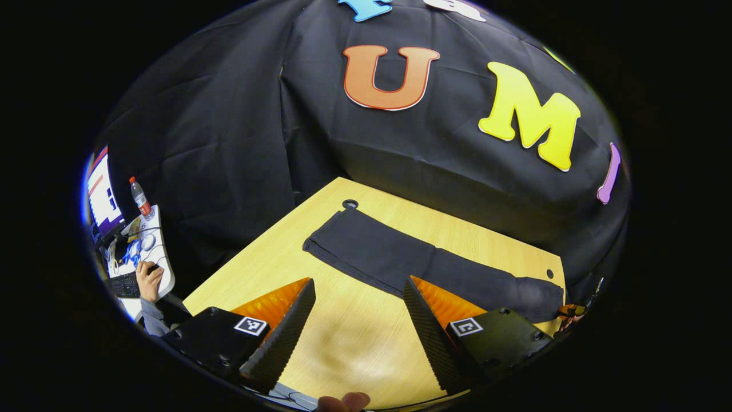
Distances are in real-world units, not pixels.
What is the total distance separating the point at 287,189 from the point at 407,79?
2.342ft

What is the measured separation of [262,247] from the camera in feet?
1.369

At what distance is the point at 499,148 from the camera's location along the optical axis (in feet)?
1.205

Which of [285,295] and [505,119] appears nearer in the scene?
[285,295]

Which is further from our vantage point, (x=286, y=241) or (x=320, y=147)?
(x=320, y=147)

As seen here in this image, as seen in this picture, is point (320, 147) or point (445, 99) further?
point (320, 147)

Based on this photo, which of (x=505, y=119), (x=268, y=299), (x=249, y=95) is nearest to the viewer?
(x=268, y=299)

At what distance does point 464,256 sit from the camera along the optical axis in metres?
0.440

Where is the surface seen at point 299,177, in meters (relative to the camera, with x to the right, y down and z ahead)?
(-0.305, -0.168, 0.811)

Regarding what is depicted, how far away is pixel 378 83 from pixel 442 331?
0.624 m

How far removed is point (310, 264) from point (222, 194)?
0.604 m

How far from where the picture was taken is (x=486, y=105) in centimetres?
32.2

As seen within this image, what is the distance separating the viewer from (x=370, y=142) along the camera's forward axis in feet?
1.833

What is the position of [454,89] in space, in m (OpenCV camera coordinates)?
(0.241, -0.361, 0.343)

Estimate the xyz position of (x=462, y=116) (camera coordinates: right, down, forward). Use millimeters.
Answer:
(264, -282, 379)

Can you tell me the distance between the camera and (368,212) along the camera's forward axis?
0.579 m

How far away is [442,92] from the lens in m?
0.366

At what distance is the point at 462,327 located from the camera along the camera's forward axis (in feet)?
0.202

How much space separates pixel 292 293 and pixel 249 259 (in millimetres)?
363

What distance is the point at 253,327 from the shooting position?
0.193 ft

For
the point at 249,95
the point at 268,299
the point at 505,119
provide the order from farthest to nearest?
the point at 249,95 → the point at 505,119 → the point at 268,299

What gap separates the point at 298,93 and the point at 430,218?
2.347 ft

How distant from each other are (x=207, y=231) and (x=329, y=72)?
0.969 m
